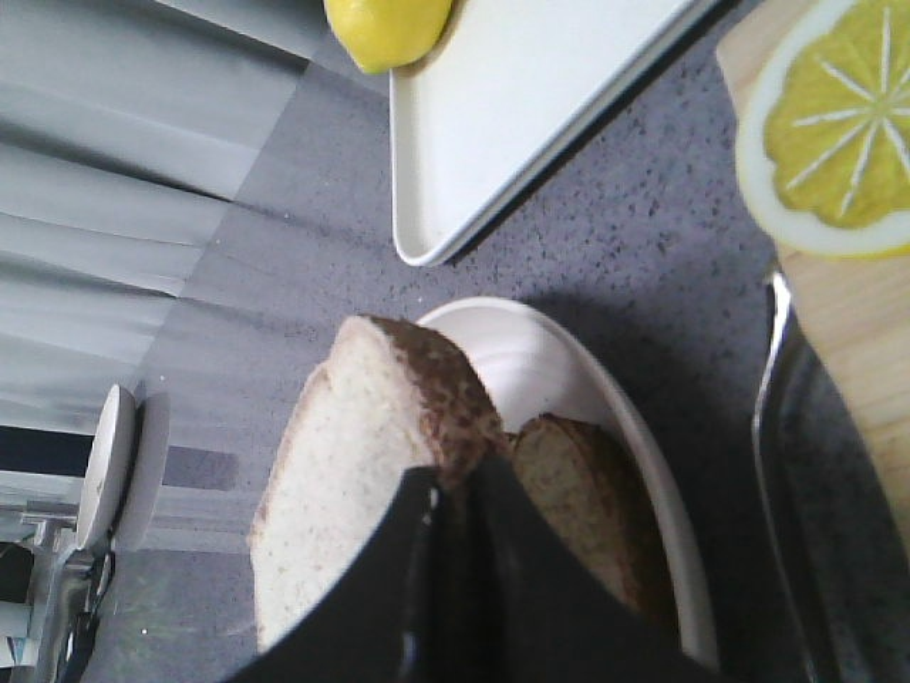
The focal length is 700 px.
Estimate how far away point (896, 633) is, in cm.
12.2
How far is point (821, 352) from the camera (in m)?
0.131
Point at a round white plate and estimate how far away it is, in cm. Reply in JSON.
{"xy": [111, 447], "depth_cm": 90.0}
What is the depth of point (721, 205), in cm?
18.0
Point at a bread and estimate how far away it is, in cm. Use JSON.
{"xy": [395, 401], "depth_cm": 13.1}
